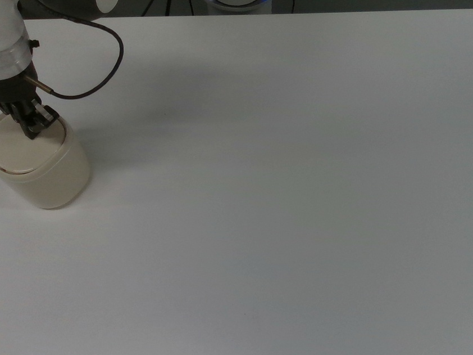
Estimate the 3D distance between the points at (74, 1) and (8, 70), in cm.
13.2
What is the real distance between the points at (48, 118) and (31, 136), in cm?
9.8
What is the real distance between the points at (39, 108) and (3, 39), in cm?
14.2
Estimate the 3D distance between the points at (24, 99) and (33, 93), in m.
0.015
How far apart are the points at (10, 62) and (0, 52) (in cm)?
2.2
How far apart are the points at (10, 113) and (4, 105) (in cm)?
1.6
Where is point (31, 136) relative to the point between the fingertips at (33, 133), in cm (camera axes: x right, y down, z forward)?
0.2, 0.8, -1.2
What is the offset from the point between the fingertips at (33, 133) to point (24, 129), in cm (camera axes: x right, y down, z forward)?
-0.3, -0.2, -2.4
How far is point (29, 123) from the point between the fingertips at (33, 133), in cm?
5.2
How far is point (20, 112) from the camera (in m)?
0.716
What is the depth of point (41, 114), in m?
0.711
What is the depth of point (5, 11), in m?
0.559
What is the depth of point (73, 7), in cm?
57.1
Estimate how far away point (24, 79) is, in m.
0.657
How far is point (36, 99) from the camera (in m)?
0.702
